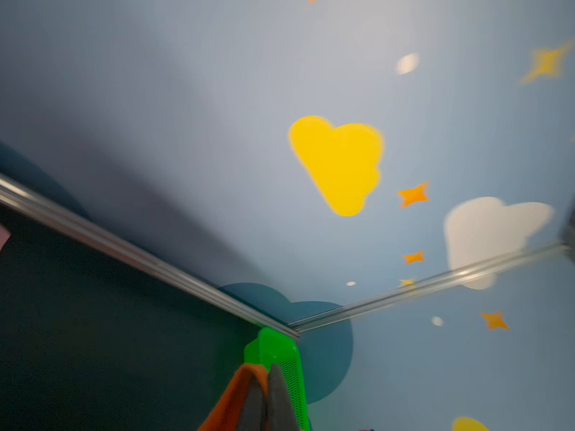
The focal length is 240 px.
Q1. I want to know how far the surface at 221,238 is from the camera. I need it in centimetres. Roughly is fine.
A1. 56 centimetres

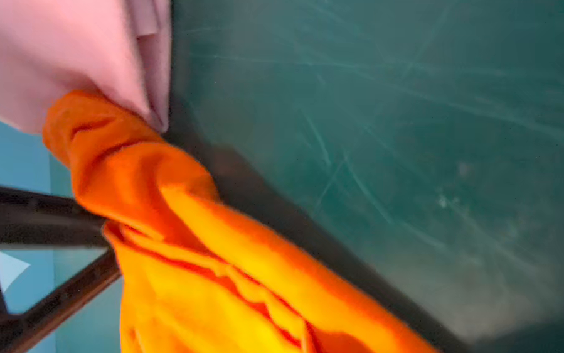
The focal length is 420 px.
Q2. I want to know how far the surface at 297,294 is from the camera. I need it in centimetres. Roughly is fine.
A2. 11 centimetres

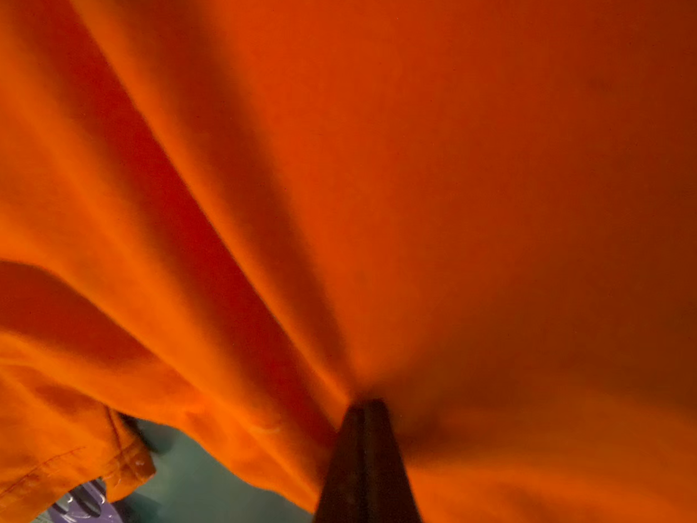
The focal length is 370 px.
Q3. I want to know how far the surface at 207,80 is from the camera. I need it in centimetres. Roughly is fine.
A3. 6 centimetres

